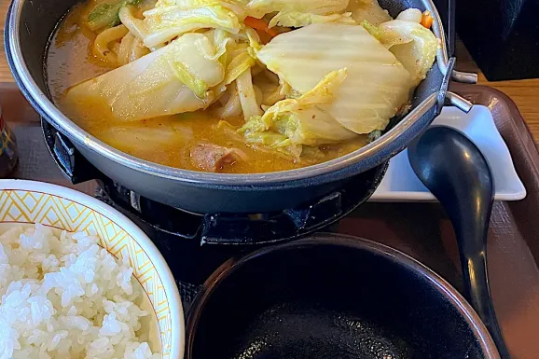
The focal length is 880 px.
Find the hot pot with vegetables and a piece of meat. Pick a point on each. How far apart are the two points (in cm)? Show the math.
Hot pot with vegetables: at (226, 56), depth ≈ 34.7 cm
Piece of meat: at (214, 157), depth ≈ 33.6 cm
Difference across the image ≈ 4.1 cm
Depth difference = 34.7 − 33.6 = 1.1 cm
Distance = √(difference across the image² + depth difference²) = √(4.1² + 1.1²) = 4.2 cm
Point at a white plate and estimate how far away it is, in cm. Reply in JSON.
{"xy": [483, 141], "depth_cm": 41.6}
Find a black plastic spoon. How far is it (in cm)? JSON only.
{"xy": [470, 224], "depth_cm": 37.3}
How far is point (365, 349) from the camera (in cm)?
35.6
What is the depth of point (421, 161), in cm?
39.7
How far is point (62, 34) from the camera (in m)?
0.395
